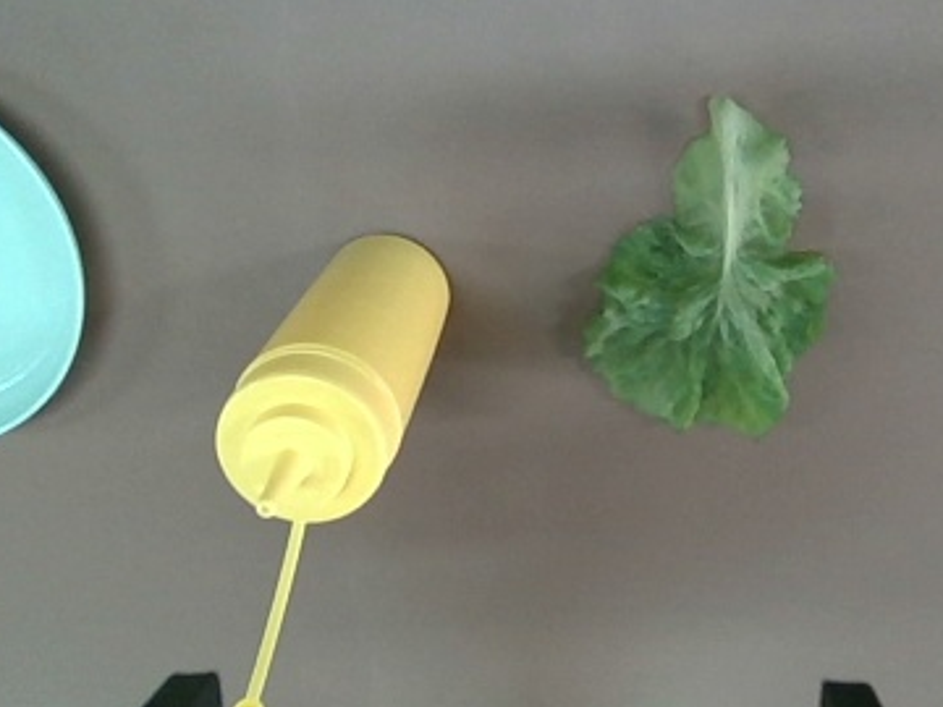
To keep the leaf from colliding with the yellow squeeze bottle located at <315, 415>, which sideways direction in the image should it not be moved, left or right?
left
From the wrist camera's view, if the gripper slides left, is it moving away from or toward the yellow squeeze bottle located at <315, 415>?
toward
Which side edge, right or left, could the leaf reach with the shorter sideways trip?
right
